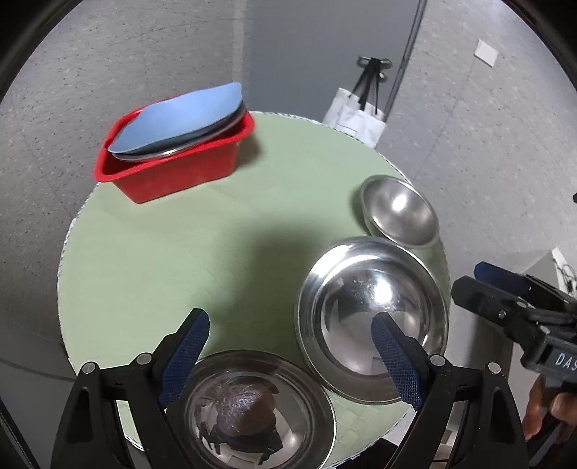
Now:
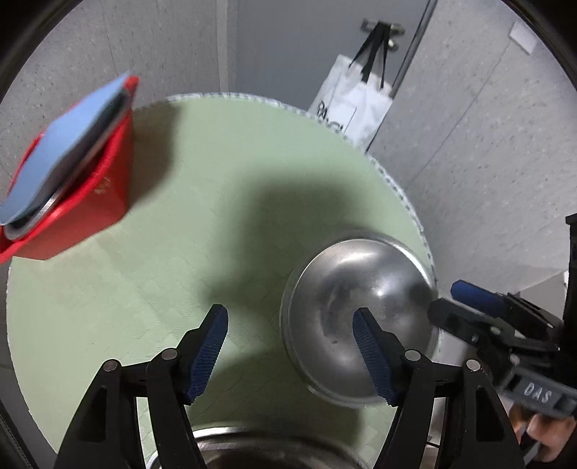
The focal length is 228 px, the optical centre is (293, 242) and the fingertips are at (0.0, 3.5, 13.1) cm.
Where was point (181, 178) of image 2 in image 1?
[272, 158]
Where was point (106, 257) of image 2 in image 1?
[222, 196]
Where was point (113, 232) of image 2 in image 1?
[224, 183]
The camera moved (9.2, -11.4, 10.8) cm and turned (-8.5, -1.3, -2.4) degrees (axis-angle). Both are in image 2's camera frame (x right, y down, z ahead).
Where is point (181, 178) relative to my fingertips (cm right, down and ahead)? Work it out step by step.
Same point in image 1: (272, 158)
Lens distortion: too large to triangulate
Depth ≈ 19.8 cm
Right of the camera ≈ -11.0 cm
Down from the camera ≈ -6.3 cm
Offset = (right, down, depth) − fingertips = (-11.0, -6.3, 19.8) − (0.0, 3.5, 13.1) = (-11.0, -9.8, 6.7) cm
If I closed now, would that point be between the fingertips? no
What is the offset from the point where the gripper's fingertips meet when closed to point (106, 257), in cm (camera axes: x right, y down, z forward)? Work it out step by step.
Same point in image 1: (222, 196)
Lens distortion: too large to triangulate
Depth ≈ 15.7 cm
Right of the camera ≈ -17.3 cm
Down from the camera ≈ 1.3 cm
Offset = (right, down, depth) − fingertips = (-17.3, 1.3, 15.7) − (0.0, 3.5, 13.1) = (-17.3, -2.2, 2.6) cm
If I closed now, would that point be between the fingertips? no
